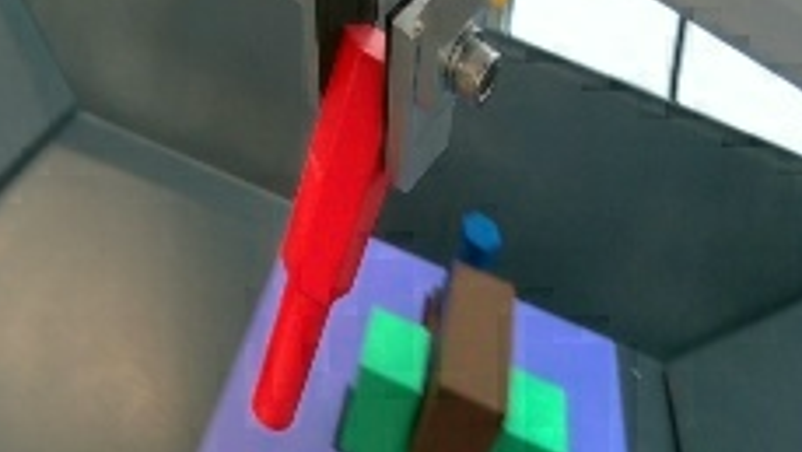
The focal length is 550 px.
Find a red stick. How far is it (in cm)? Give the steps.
Pixel: (344, 187)
Opposite edges: (293, 220), (365, 239)
Size in the image = sqrt((365 - 293)^2 + (239 - 220)^2) = 74 px
Physical size: about 2.1 cm
Distance from the camera = focal length * physical size / size in the image = 550 * 2.1 / 74 = 15.6 cm
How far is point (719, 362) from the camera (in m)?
0.414
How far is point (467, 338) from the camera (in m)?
0.242
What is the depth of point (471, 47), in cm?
11.3
